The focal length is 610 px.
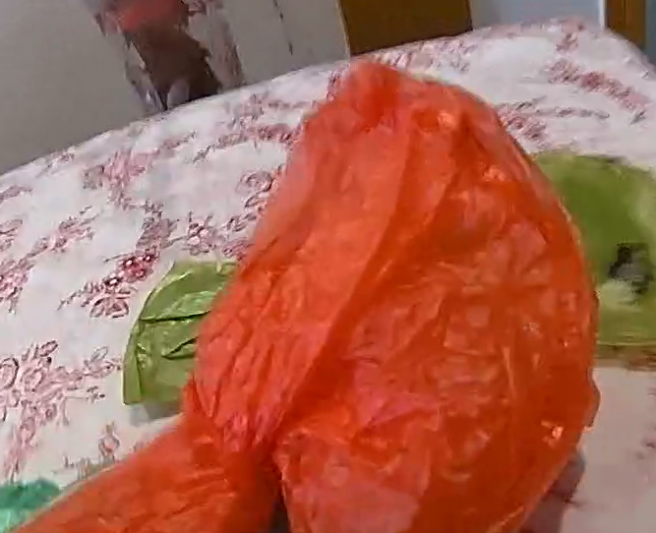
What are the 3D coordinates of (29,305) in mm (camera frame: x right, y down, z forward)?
(-135, 14, 251)

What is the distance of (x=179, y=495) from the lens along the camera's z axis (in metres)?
0.110

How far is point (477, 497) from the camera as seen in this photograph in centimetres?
8.3

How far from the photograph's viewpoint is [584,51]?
31.0cm

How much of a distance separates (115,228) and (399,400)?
0.726ft

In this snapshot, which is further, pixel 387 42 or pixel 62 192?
pixel 387 42

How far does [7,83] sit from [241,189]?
2.177 ft

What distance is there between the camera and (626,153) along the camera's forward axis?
232 mm

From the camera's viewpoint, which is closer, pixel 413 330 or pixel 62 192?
pixel 413 330

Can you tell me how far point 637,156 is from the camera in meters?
0.229

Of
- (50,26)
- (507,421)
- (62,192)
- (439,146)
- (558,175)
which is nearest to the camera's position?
(507,421)

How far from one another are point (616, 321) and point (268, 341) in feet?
0.359

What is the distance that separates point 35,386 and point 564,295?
194 millimetres

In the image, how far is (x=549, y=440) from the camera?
89 mm

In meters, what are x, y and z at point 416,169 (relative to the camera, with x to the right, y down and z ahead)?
(0.016, -0.018, 0.111)

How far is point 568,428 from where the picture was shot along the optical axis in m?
0.091

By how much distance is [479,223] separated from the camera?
0.104 m

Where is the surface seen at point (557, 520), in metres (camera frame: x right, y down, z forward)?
(0.055, 0.061, 0.129)

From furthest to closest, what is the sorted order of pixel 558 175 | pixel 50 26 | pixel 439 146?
pixel 50 26 → pixel 558 175 → pixel 439 146

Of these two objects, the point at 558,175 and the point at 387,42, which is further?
the point at 387,42

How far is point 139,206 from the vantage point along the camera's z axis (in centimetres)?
28.7

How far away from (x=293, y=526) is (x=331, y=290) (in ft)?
0.134
